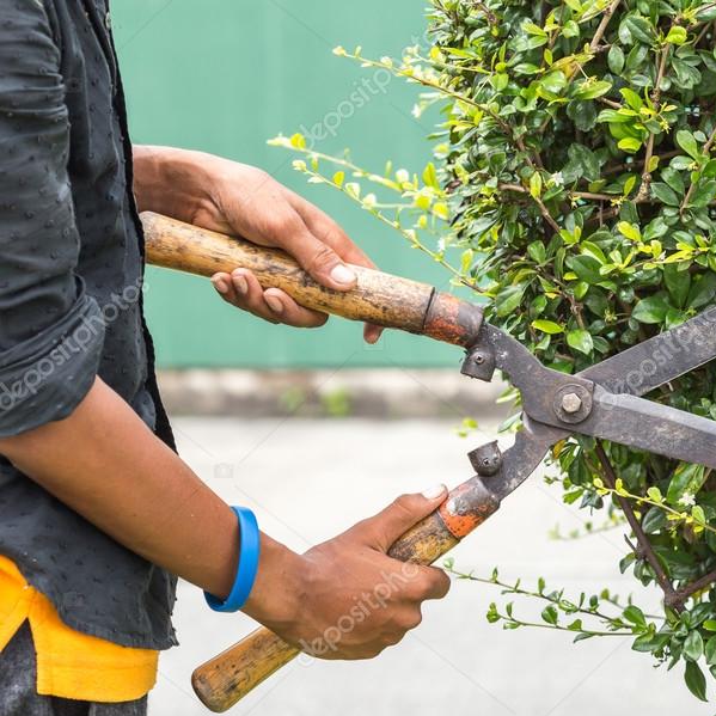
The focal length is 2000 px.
1. Range to the blue silicone bracelet at (243, 563)?
A: 2ft
B: 4ft
B
